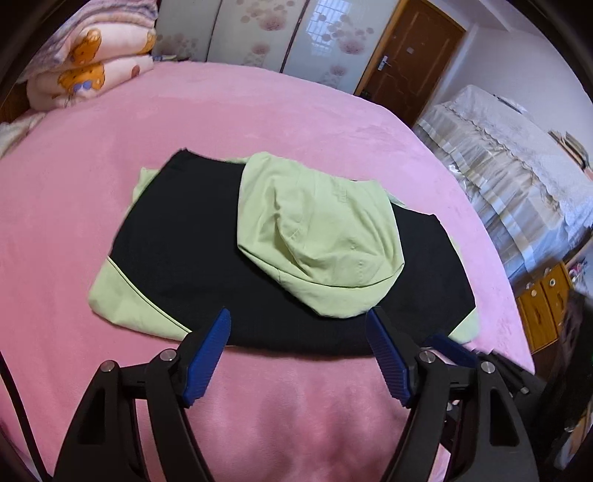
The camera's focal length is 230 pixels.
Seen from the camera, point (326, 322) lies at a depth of 24 centimetres.
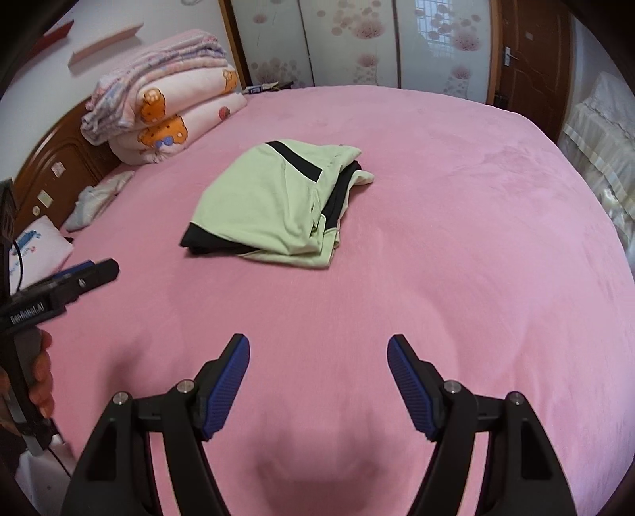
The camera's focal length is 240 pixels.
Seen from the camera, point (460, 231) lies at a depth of 33 centimetres.
